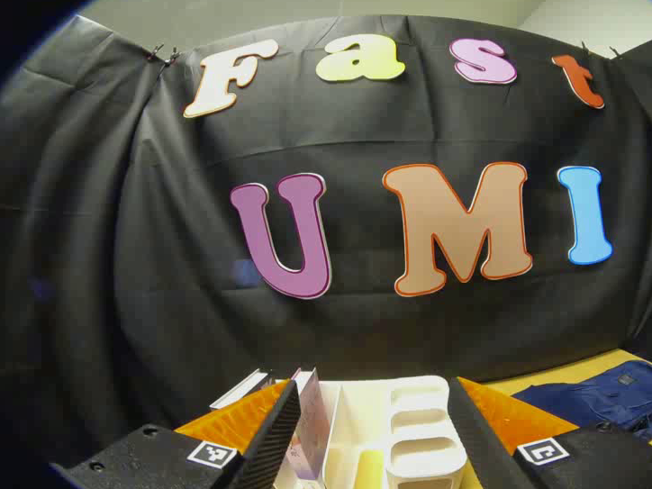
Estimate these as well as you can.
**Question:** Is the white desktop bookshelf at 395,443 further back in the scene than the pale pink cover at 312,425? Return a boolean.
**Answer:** false

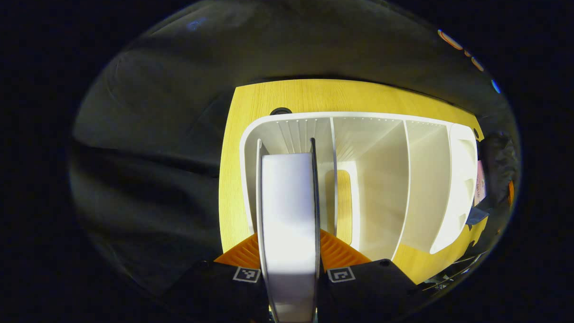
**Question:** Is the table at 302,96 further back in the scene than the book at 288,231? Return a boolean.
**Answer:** true

